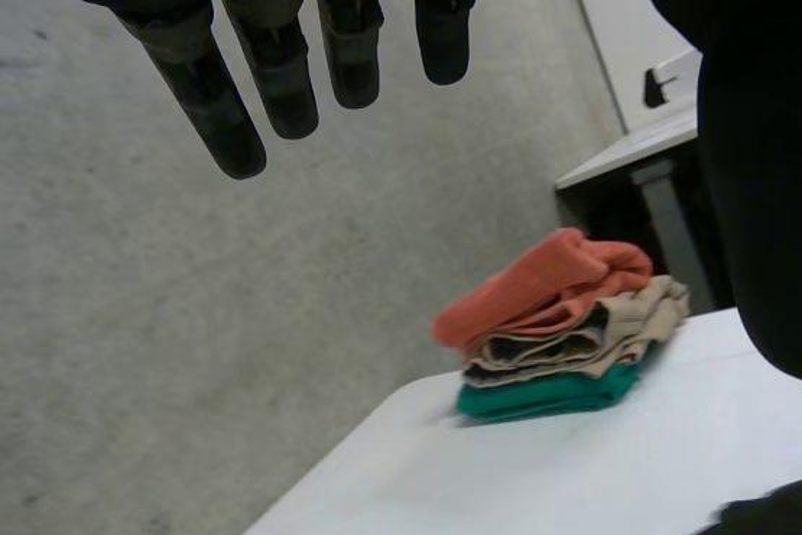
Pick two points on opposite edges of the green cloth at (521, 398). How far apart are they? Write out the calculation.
Physical size: about 19.9 cm
Edge pixels: (457, 407), (632, 384)
Apparent size = sqrt((632 - 457)^2 + (407 - 384)^2) = 177 px
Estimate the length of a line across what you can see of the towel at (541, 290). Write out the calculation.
Physical size: about 23.7 cm
Edge pixels: (441, 343), (629, 244)
Apparent size = sqrt((629 - 441)^2 + (343 - 244)^2) = 212 px
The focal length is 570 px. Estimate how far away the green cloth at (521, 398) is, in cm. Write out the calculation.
Distance = focal length * physical size / apparent size = 570 * 19.9 / 177 = 64.1 cm
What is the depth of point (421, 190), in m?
1.148
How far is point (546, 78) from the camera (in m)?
1.910
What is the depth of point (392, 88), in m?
1.148
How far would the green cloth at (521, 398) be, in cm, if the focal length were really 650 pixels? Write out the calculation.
Distance = focal length * physical size / apparent size = 650 * 19.9 / 177 = 73.1 cm
